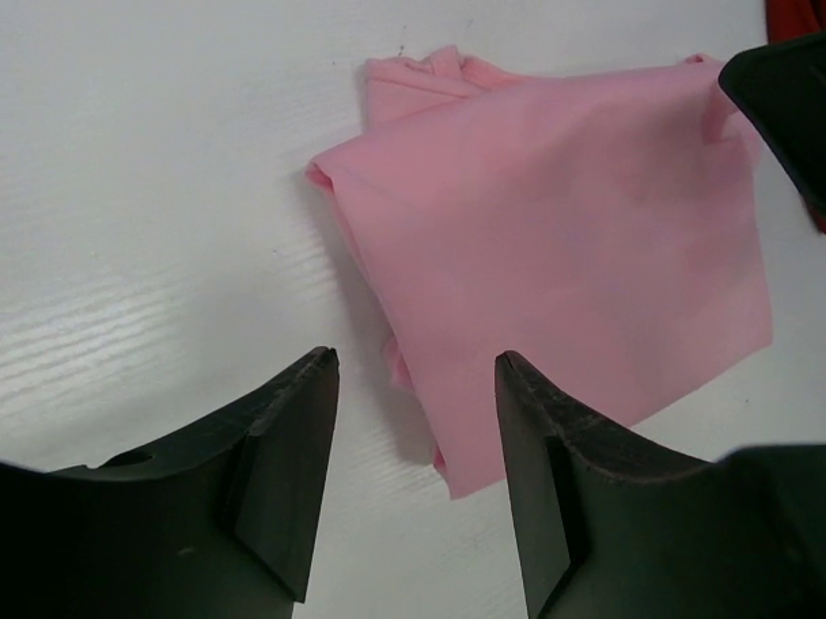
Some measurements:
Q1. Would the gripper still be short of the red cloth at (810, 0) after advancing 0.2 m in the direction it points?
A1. yes

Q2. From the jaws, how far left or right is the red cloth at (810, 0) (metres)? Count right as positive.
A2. +0.27

